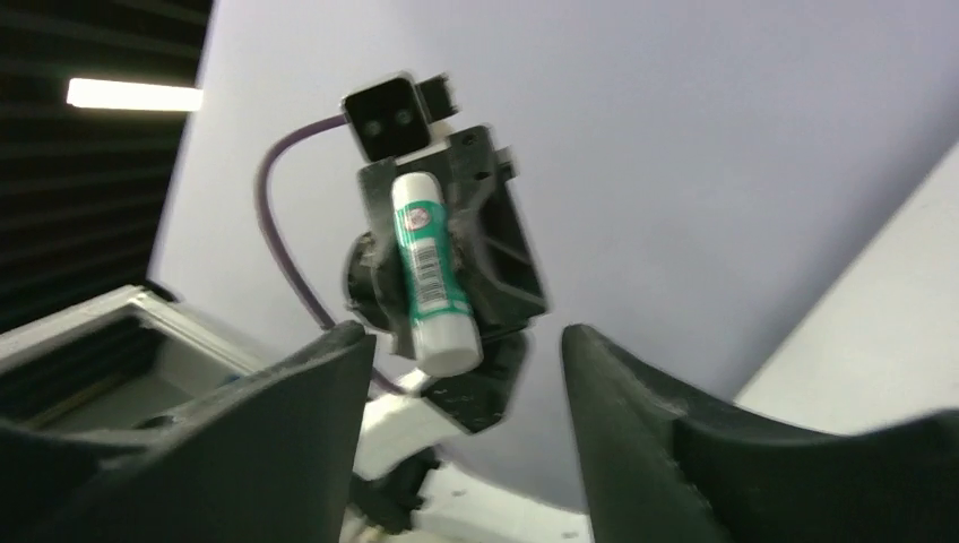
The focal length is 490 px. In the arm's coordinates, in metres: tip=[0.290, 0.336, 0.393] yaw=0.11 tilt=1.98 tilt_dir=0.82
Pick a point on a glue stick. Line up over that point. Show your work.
Glue stick: pixel (441, 311)
Where the gripper would land: (465, 330)
Error right in the picture ≈ 0.001 m
Error up in the picture ≈ 0.004 m
Picture right, in the arm's axes = (cos(yaw), sin(yaw)) = (cos(0.11), sin(0.11)) = (0.994, 0.110)
Picture up, in the arm's axes = (-sin(yaw), cos(yaw)) = (-0.110, 0.994)
Move = error right * picture right + error up * picture up = 0.001 * (0.994, 0.110) + 0.004 * (-0.110, 0.994) = (0.001, 0.004) m
Target = tip + move = (0.290, 0.336) + (0.001, 0.004) = (0.291, 0.340) m
Length of the move = sqrt(0.001^2 + 0.004^2) = 0.004 m
Lined up before the move (within 0.02 m)? 0.004 < 0.02, so yes
